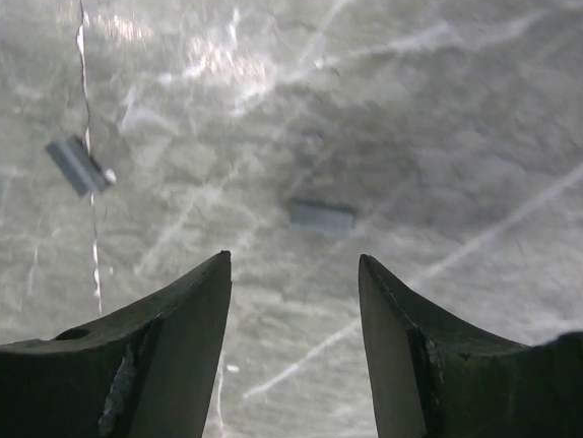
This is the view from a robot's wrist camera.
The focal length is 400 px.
Tell me the distance from the camera to the surface at (549, 205). In cm, please.
Answer: Around 15.1 cm
Guess how far the surface at (562, 206) is from the lens. In cm, please.
Answer: Around 15.1 cm
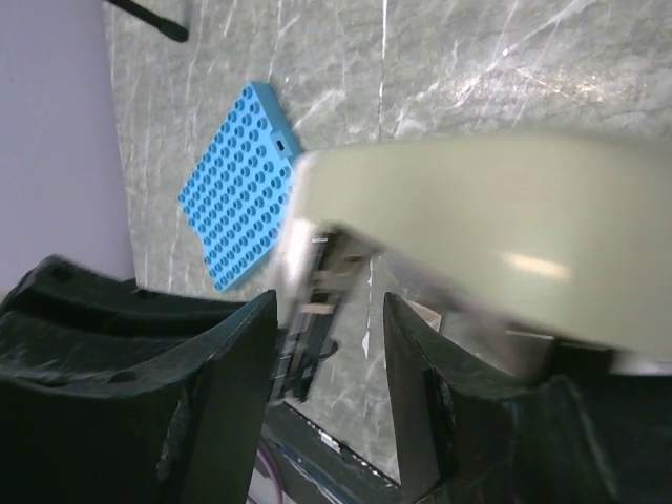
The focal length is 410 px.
Tell me the distance from the camera to the surface at (281, 249). In cm, please.
Answer: Around 14.6 cm
Guess how far the surface at (17, 154) is from the lens. In cm, please.
Answer: Around 57.3 cm
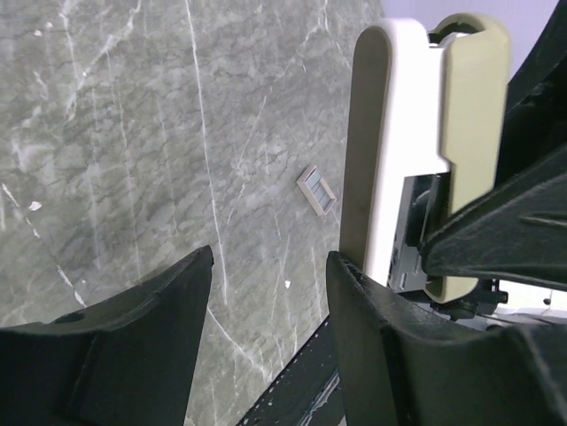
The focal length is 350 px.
Tell me the distance from the camera to the surface at (13, 307). In cm, please.
Answer: Around 22.1 cm
Guess how far the surface at (496, 43) is from the lens. In cm, please.
Answer: Around 9.1 cm
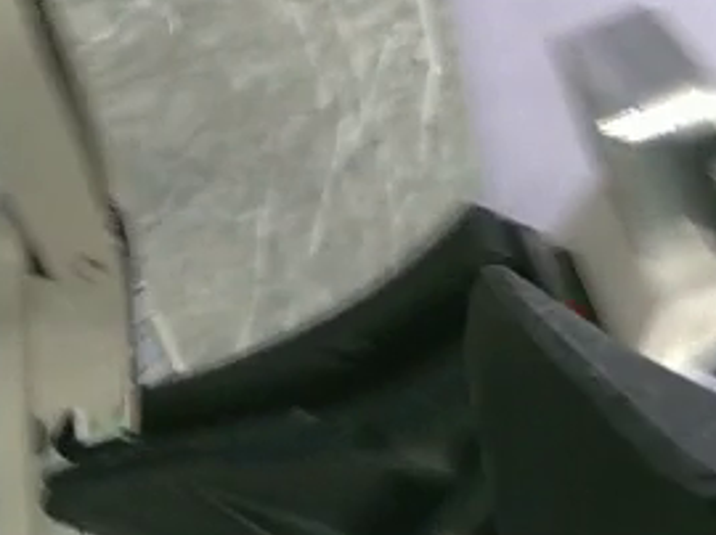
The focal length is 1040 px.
Tell me the distance from the camera to the surface at (544, 46). In cm, please.
Answer: Around 71.2 cm
Guess how far the surface at (311, 419) is from the lens. In cm, please.
Answer: Around 23.7 cm
